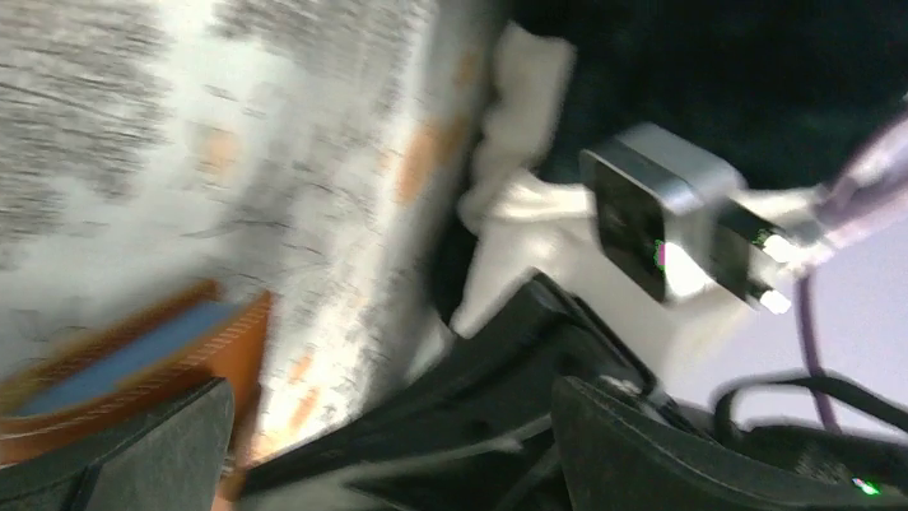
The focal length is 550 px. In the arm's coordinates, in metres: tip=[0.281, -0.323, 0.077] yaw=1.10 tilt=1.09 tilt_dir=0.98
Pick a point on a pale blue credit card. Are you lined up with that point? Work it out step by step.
Pale blue credit card: pixel (121, 362)
Where the gripper would land if lowered straight down: (212, 292)
Error right in the image ≈ -0.034 m
Error up in the image ≈ 0.014 m (measured parallel to the ground, though from here the point appears below the landing spot)
Image right, in the arm's axes = (cos(yaw), sin(yaw)) = (cos(1.10), sin(1.10)) = (0.454, 0.891)
Image up, in the arm's axes = (-sin(yaw), cos(yaw)) = (-0.891, 0.454)
Move = error right × image right + error up × image up = -0.034 × (0.454, 0.891) + 0.014 × (-0.891, 0.454) = (-0.028, -0.024) m
Target = tip + move = (0.281, -0.323) + (-0.028, -0.024) = (0.253, -0.347) m
Length of the move = √((-0.028)² + (-0.024)²) = 0.037 m
Lined up (within 0.02 m)? 0.037 ≥ 0.02, so no
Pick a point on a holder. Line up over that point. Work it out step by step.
Holder: pixel (229, 344)
Where the gripper would land if lowered straight down: (212, 292)
Error right in the image ≈ -0.015 m (measured parallel to the ground, though from here the point appears right of the landing spot)
Error up in the image ≈ 0.008 m (measured parallel to the ground, though from here the point appears below the landing spot)
Image right, in the arm's axes = (cos(yaw), sin(yaw)) = (cos(1.10), sin(1.10)) = (0.454, 0.891)
Image up, in the arm's axes = (-sin(yaw), cos(yaw)) = (-0.891, 0.454)
Move = error right × image right + error up × image up = -0.015 × (0.454, 0.891) + 0.008 × (-0.891, 0.454) = (-0.014, -0.010) m
Target = tip + move = (0.281, -0.323) + (-0.014, -0.010) = (0.267, -0.333) m
Length of the move = √((-0.014)² + (-0.010)²) = 0.017 m
Lined up before moving (within 0.02 m)? 0.017 < 0.02, so yes
